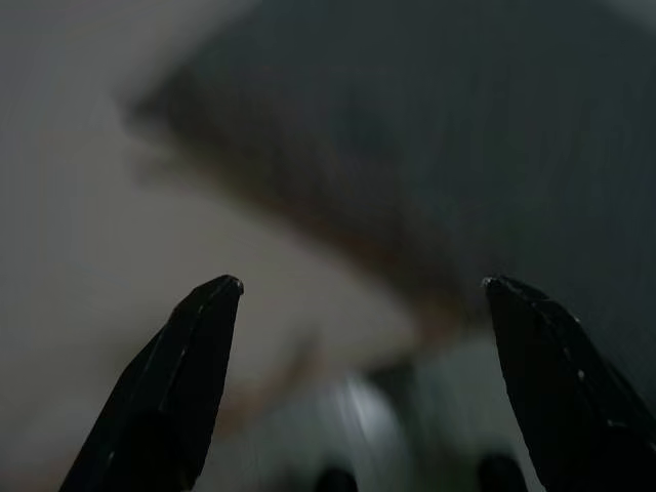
1. How far do you reckon pixel (593,58) is from pixel (194,401)?
A) 266 mm B) 415 mm
A)
2. how far apart pixel (522,360) and pixel (170,365)
A) 313 mm B) 117 mm C) 191 mm D) 72 mm
D)
3. In this picture, how far from the camera is pixel (593,58)?
A) 676 mm B) 398 mm C) 138 mm D) 235 mm
D)
